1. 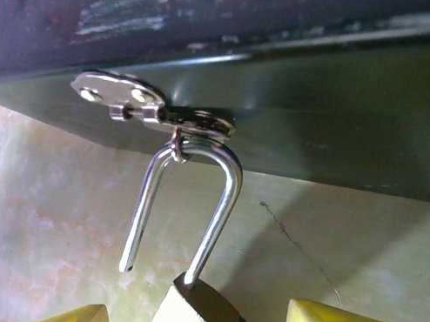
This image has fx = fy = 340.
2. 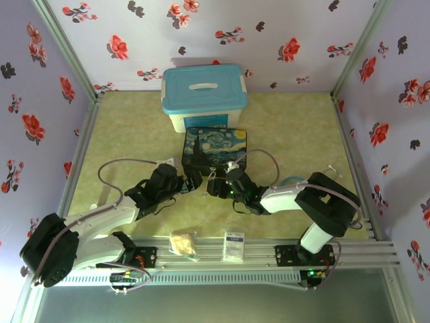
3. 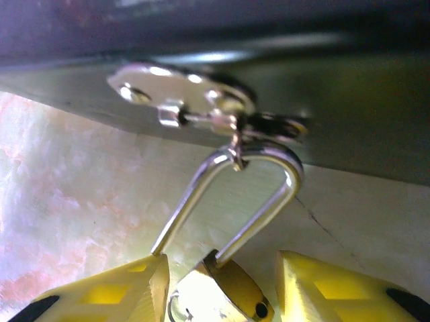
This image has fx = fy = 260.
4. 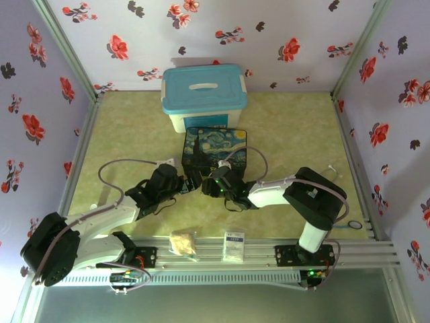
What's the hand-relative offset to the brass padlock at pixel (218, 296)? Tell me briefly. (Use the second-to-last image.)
Move the gripper 1mm to the left, 2mm down and 11mm back.

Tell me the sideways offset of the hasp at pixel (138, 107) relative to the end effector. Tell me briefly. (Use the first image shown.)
Best guess: 13mm to the left.

